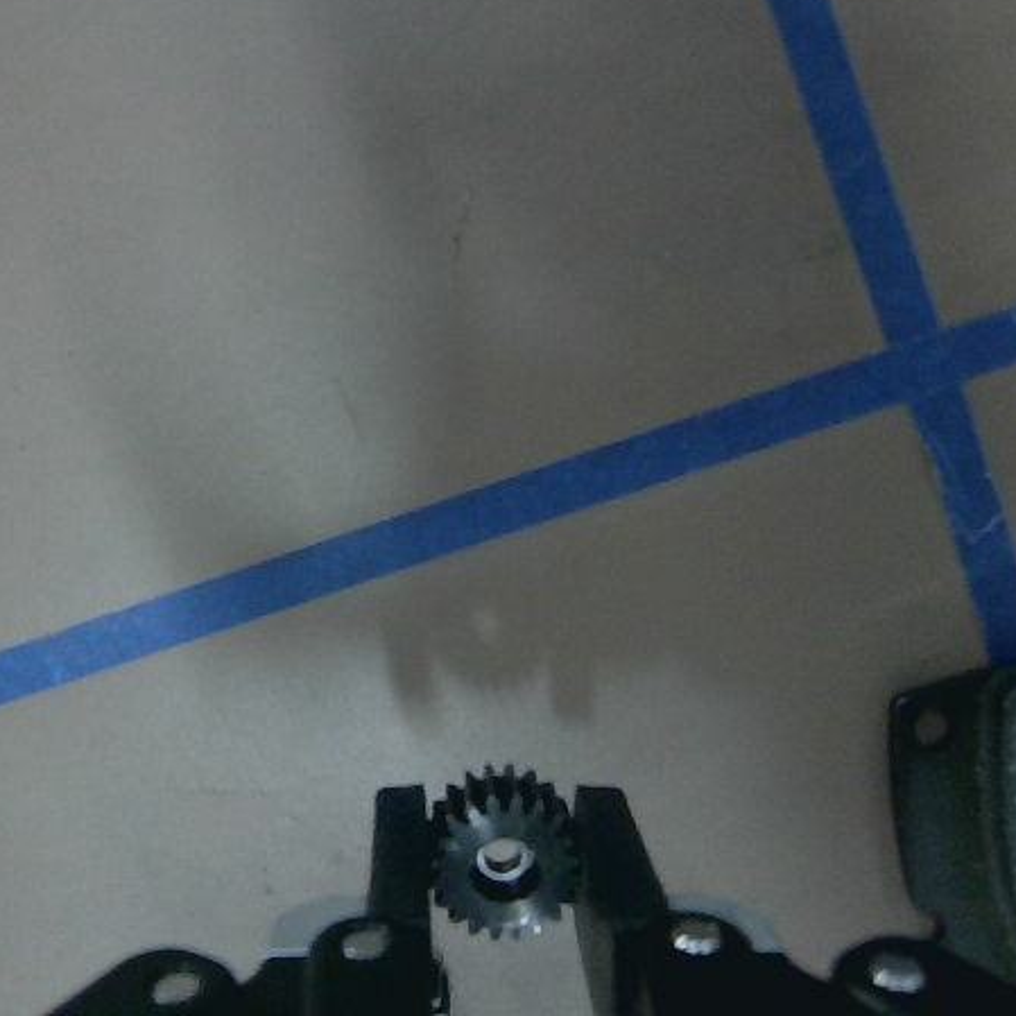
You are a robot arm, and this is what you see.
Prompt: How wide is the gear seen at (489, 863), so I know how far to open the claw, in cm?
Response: 1.8 centimeters

